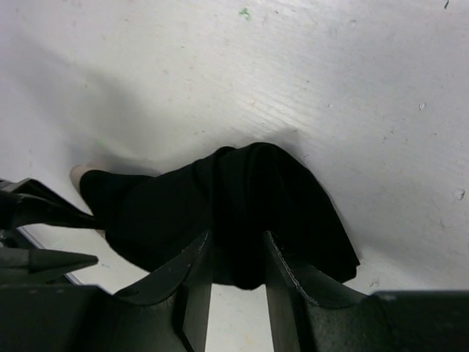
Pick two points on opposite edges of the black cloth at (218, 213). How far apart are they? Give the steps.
Real size ≈ 7.9 cm
Opposite edges: (214, 152), (223, 283)
Apparent size = sqrt((223 - 214)^2 + (283 - 152)^2) = 131 px
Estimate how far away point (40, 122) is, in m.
0.30
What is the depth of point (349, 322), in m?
0.04
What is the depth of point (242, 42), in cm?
14.9
